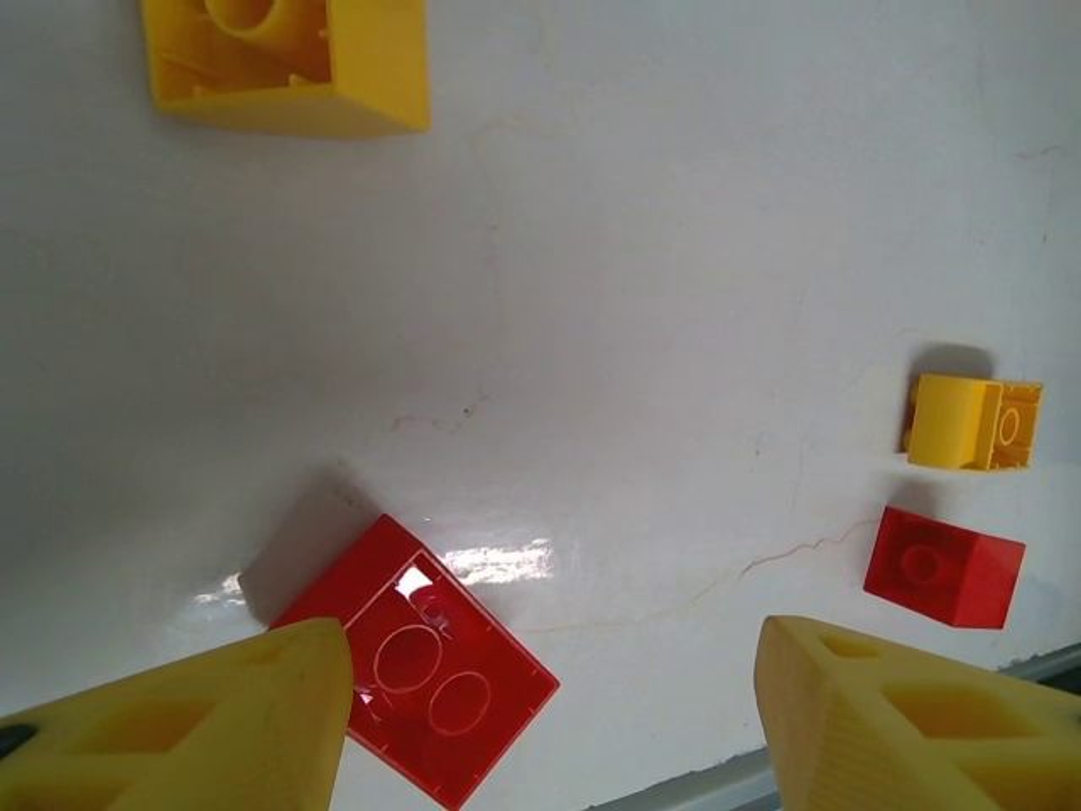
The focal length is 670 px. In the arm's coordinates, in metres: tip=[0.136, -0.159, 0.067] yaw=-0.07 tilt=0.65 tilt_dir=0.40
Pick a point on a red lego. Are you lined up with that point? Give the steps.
Red lego: at (414, 659)
Going straight down, the gripper lands at: (453, 576)
Gap right in the picture ≈ -0.008 m
Gap up in the picture ≈ -0.014 m
Picture right, in the arm's axes = (cos(yaw), sin(yaw)) = (cos(-0.07), sin(-0.07)) = (0.998, -0.070)
Picture up, in the arm's axes = (-sin(yaw), cos(yaw)) = (0.070, 0.998)
Move = gap right × picture right + gap up × picture up = -0.008 × (0.998, -0.070) + (-0.014) × (0.070, 0.998) = (-0.009, -0.013) m
Goal = tip + move = (0.136, -0.159) + (-0.009, -0.013) = (0.127, -0.172) m
Length of the move = √((-0.009)² + (-0.013)²) = 0.016 m
Lined up (within 0.02 m)? 0.016 < 0.02, so yes
